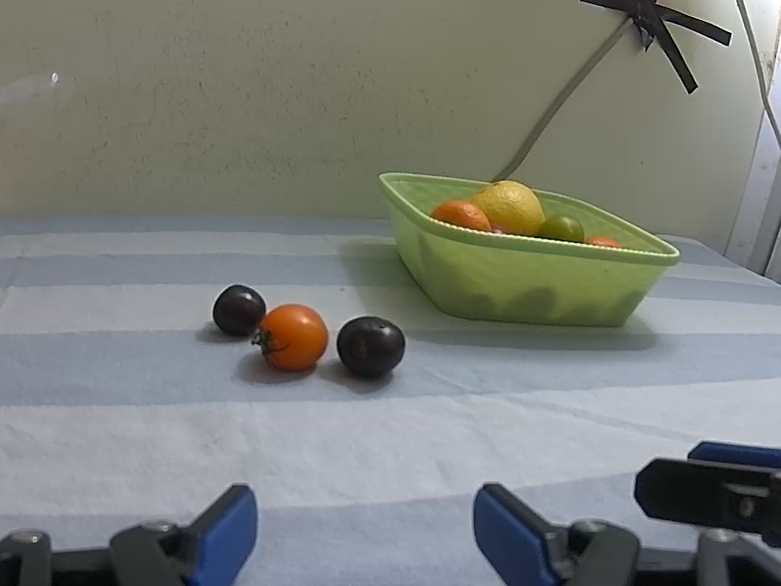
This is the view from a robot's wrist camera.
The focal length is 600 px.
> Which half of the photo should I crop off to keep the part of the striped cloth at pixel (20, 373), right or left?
right
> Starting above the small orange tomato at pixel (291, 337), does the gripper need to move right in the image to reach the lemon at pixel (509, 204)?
yes
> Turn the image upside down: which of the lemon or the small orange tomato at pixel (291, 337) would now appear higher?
the small orange tomato
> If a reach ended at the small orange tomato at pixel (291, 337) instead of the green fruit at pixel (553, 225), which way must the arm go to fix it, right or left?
right
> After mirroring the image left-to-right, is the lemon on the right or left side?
left
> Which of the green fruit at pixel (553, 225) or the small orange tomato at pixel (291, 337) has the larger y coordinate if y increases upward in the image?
the green fruit
